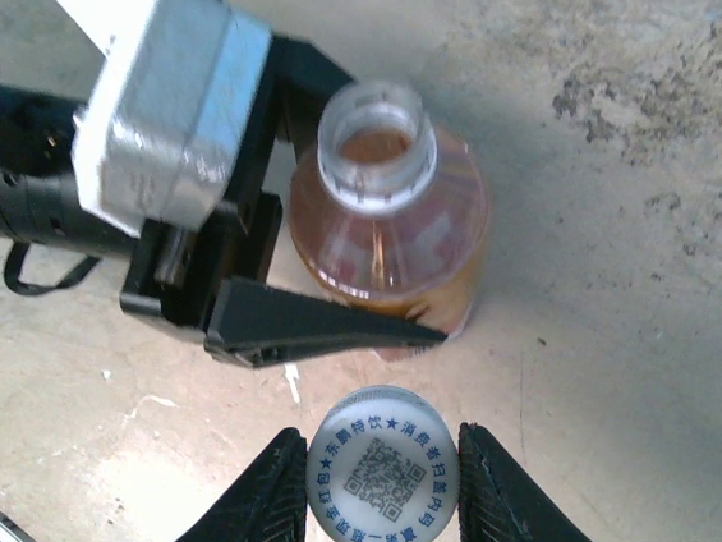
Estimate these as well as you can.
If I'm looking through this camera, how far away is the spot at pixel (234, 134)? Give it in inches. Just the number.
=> 4.0
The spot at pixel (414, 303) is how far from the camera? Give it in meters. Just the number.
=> 0.161
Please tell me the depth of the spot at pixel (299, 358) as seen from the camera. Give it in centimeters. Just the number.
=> 18.6
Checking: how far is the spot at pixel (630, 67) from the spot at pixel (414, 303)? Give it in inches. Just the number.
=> 10.5
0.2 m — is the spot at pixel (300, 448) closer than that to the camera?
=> Yep
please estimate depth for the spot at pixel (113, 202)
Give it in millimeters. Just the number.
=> 110
